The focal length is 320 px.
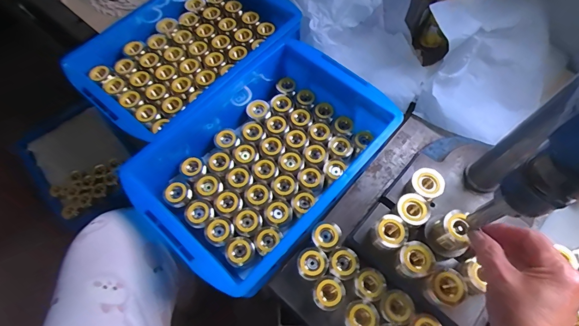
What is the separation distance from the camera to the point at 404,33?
0.62m

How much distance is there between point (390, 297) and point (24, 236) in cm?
118.9

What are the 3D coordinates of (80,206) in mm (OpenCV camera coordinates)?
(-515, 106, 795)

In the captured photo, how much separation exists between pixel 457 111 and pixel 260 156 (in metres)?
0.35

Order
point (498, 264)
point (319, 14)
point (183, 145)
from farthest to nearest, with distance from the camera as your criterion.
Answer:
point (319, 14)
point (183, 145)
point (498, 264)

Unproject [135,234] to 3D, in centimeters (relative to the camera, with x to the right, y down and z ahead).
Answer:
(-19.6, 9.2, 41.3)

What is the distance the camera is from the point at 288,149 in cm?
52.1

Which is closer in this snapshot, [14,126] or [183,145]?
[183,145]

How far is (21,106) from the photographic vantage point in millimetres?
850

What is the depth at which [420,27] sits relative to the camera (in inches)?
24.74

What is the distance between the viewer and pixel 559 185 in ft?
0.68

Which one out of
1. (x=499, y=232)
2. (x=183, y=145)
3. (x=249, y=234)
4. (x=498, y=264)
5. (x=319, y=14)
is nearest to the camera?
(x=498, y=264)

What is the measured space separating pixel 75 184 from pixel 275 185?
61.3cm

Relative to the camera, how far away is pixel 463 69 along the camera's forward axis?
0.53 metres

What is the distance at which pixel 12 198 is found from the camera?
989 millimetres

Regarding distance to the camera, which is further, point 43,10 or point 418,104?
point 43,10

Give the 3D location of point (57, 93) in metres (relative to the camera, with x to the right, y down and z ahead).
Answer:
(-0.633, -0.189, 0.883)

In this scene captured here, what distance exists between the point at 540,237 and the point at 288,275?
0.29 metres

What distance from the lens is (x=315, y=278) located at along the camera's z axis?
418mm

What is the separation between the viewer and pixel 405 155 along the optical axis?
53.2 centimetres

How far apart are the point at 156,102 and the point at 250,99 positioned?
6.02 inches

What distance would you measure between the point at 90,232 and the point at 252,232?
20.5 centimetres

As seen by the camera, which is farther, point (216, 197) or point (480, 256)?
point (216, 197)
